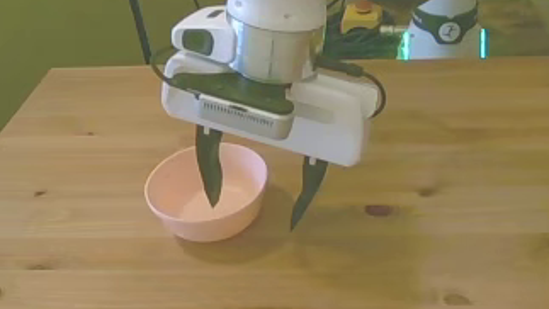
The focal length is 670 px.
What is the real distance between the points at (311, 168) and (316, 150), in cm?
2.7
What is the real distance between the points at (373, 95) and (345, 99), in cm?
2.5
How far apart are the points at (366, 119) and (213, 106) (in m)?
0.144
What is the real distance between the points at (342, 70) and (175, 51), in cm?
15.2
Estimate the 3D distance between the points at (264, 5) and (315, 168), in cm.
17.1
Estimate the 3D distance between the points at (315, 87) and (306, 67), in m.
0.020
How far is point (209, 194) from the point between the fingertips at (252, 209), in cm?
4.6
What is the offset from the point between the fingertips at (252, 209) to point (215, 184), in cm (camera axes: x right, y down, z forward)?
-3.6, -2.8, -1.3
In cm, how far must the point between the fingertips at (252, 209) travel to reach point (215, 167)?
6.2
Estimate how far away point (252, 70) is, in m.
0.572
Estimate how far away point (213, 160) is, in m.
0.666
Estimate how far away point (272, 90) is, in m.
0.593
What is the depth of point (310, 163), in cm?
63.6
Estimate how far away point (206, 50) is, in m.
0.587
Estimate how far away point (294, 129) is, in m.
0.616
